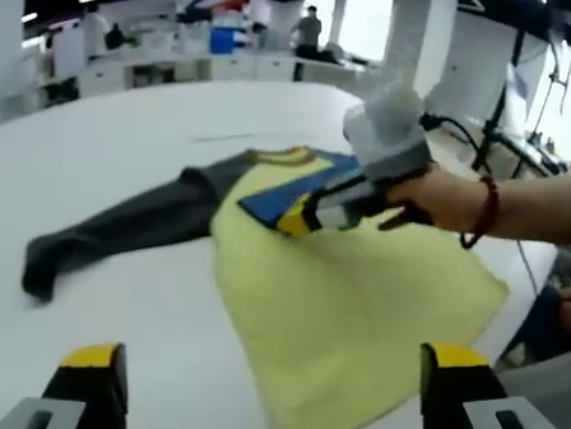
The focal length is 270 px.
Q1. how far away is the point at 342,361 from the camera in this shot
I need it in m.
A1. Somewhere near 0.206 m.

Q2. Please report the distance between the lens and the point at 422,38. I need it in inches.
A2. That's 121.7 in.

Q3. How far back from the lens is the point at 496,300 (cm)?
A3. Looks like 28.3 cm.

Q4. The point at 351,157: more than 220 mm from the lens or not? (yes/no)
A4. yes

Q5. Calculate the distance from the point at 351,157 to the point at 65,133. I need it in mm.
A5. It comes to 705 mm.

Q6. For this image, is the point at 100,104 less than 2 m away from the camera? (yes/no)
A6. yes

